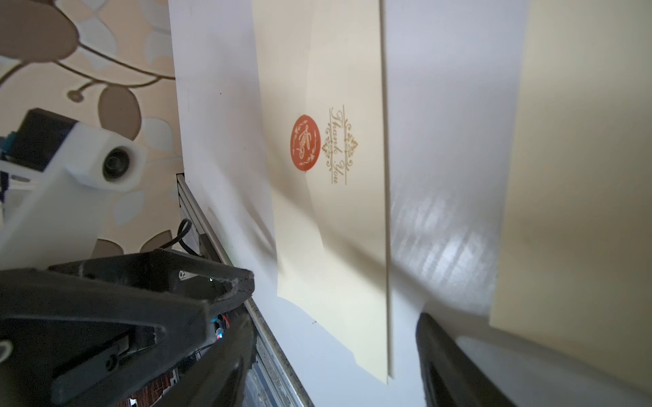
[INFO] the round orange seal near (304,139) offset from the fingertips along pointing direction (m): 0.07
[INFO] the round orange seal near (304,139) lateral side relative to the gripper: left
[INFO] TCP vertical move in camera frame for the round orange seal near (304,139): up
